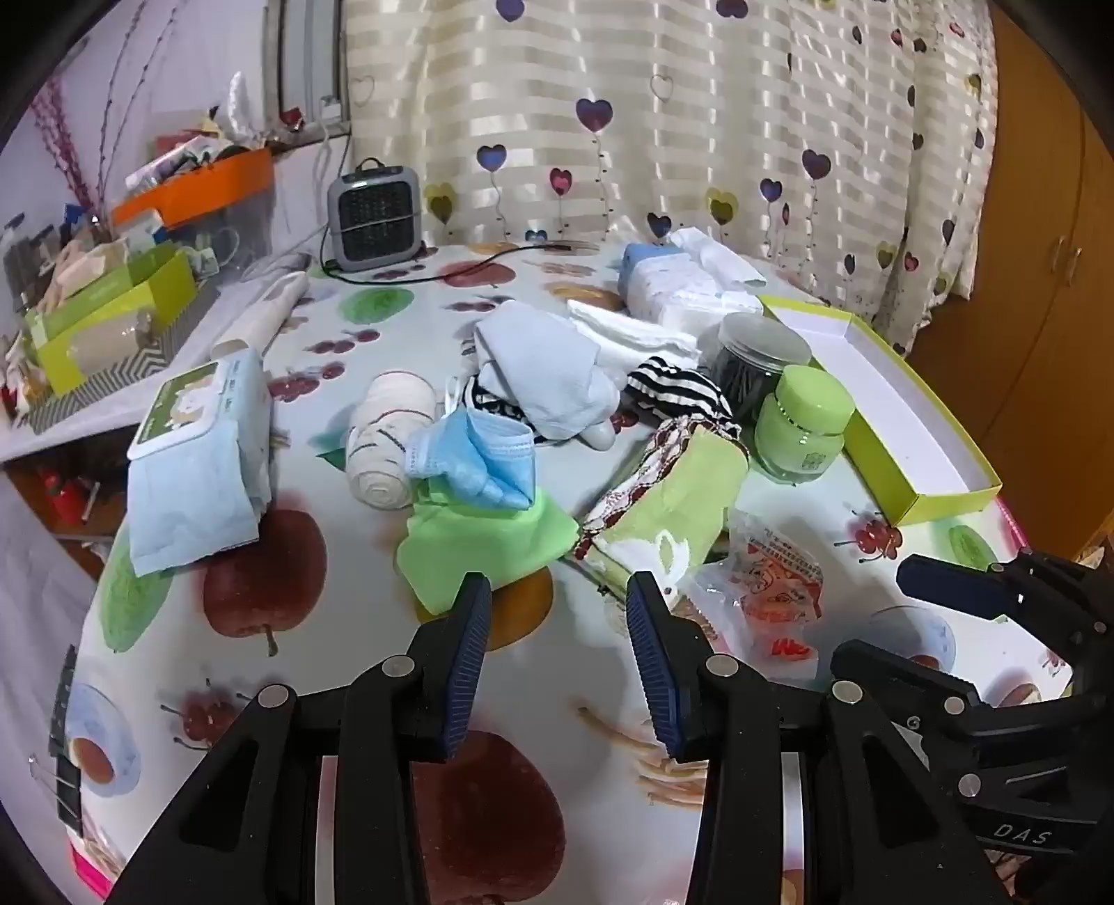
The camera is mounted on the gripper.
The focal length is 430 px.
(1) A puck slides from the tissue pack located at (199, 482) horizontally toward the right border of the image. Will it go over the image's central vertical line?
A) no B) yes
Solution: B
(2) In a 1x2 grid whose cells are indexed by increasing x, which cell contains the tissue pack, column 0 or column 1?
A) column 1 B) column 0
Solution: B
